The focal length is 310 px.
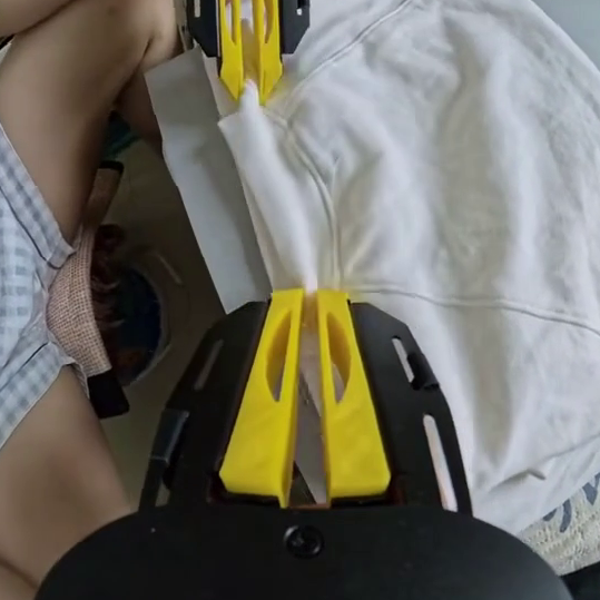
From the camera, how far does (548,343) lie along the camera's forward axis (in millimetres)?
234

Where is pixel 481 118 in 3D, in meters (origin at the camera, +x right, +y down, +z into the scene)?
(0.197, -0.197, 0.275)

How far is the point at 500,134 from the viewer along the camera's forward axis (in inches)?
10.57

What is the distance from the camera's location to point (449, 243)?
26.5cm

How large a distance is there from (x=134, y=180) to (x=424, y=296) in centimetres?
139.6

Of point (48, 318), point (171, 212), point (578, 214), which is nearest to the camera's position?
point (578, 214)

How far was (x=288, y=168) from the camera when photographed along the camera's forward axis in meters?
0.285

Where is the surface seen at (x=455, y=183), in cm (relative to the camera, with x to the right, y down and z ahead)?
(15.2, -11.4, 27.2)

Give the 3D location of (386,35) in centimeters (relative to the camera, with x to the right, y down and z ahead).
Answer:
(10.9, -33.5, 30.5)

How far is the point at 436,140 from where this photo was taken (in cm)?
28.2

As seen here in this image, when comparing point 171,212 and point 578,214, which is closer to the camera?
point 578,214

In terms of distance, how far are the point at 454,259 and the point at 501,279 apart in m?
0.048

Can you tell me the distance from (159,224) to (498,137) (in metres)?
1.216

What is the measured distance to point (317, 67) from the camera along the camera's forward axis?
0.996 ft

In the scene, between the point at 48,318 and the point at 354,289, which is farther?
the point at 48,318

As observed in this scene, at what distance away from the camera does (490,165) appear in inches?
10.54

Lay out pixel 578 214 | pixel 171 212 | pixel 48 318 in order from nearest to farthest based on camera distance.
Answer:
pixel 578 214 < pixel 48 318 < pixel 171 212

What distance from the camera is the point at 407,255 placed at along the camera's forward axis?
269mm

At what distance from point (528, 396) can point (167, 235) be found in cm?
124.9

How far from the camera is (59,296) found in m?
0.591

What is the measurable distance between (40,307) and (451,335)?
2.440ft

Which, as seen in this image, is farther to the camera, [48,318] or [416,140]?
[48,318]

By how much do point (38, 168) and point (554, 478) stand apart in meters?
0.860
